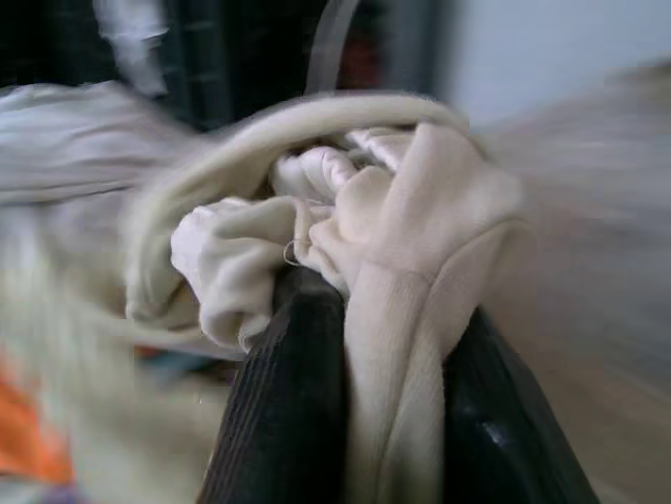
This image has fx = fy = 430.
Which object lies further away from the lens, the point at (188, 203) or the point at (297, 249)?

the point at (188, 203)

Estimate how far from the lens the point at (199, 186) is.

108 millimeters

How much farther away does the point at (279, 267) sit than the point at (468, 215)?

22 millimeters

How far away from the viewer does the point at (451, 145) sit?

75 millimeters

Checking: how far is the point at (306, 230) from my camera right now?

85 millimeters

